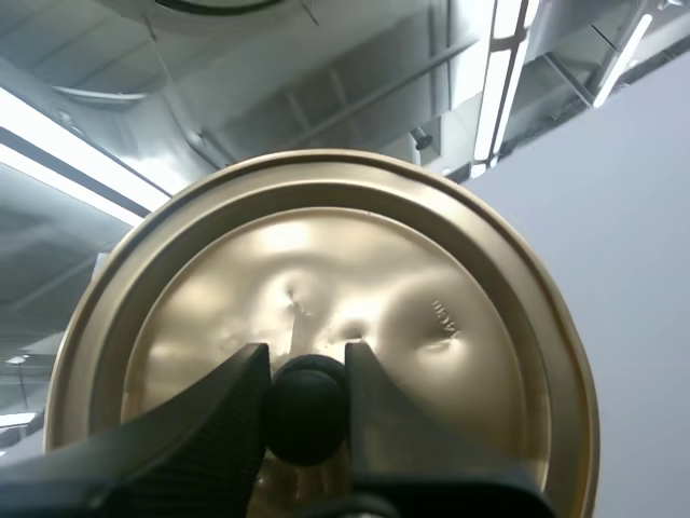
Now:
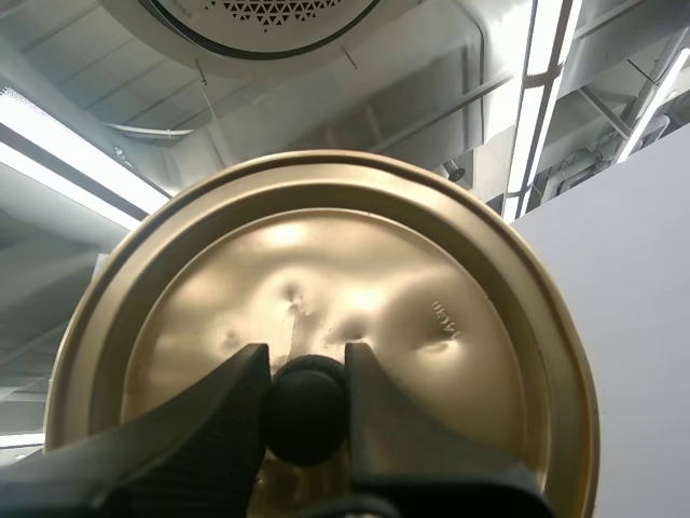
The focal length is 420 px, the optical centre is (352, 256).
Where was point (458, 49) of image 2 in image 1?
[425, 9]
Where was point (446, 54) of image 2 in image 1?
[412, 14]
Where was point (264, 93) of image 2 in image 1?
[222, 53]
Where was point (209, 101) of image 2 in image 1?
[162, 61]
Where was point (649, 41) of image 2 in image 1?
[613, 6]
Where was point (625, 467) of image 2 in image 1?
hidden
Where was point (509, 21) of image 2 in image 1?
out of view
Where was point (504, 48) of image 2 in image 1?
[470, 9]
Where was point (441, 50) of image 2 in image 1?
[407, 9]
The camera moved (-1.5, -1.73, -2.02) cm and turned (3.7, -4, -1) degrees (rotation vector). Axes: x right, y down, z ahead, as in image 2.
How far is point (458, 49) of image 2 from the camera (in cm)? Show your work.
Same point in image 1: (425, 9)
Lens distortion: small
Without the rotation = (425, 9) rotated by (-3.7, 4, 1) degrees = (457, 42)
Parallax in y = 42 − 49 = -7 px, too small to triangulate
Depth ≈ 156.3 cm
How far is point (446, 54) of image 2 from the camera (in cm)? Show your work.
Same point in image 1: (412, 14)
Lens distortion: small
Without the rotation = (412, 14) rotated by (-3.7, 4, 1) degrees = (444, 47)
Parallax in y = 47 − 54 = -7 px, too small to triangulate
Depth ≈ 156.3 cm
